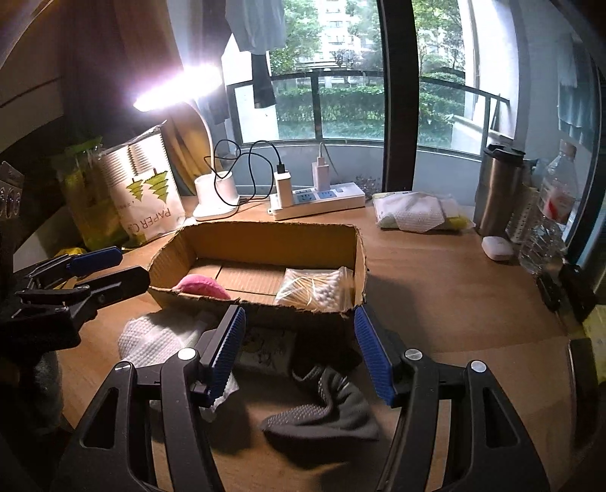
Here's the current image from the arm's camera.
<question>What's the depth of the surface at x=241, y=223 in this frame?</question>
<answer>Approximately 0.317 metres.</answer>
<question>Along the optical axis, what's the offset from the surface at x=291, y=333 to the surface at x=188, y=101?</question>
<answer>Approximately 0.114 metres.</answer>
<question>Is the surface at x=279, y=341 or the surface at x=407, y=367 the nearer one?</question>
<answer>The surface at x=407, y=367.</answer>
